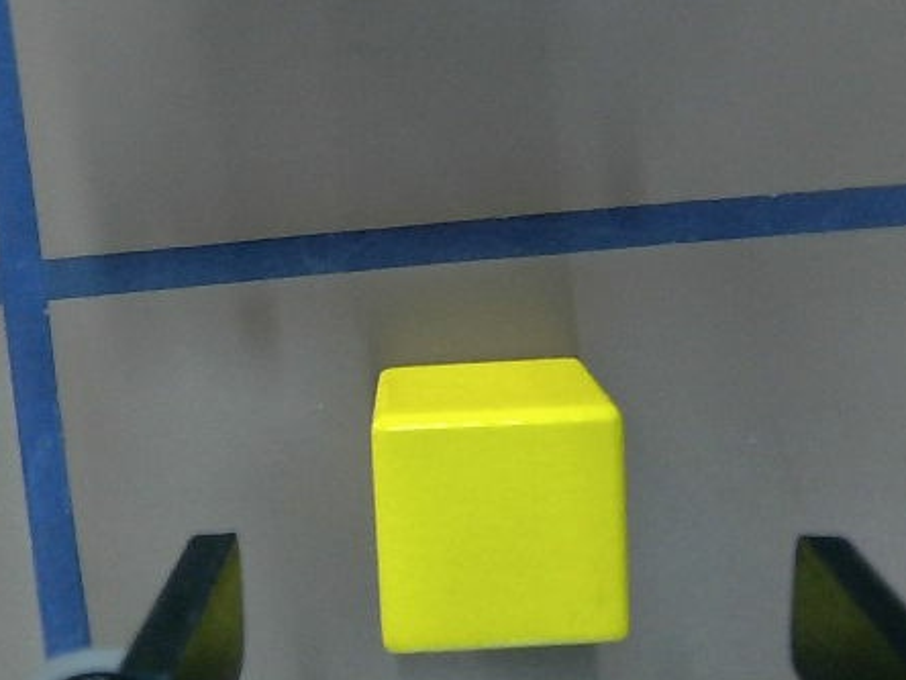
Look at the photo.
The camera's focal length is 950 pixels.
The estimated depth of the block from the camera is 0.18 m.
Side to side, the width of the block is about 0.05 m.
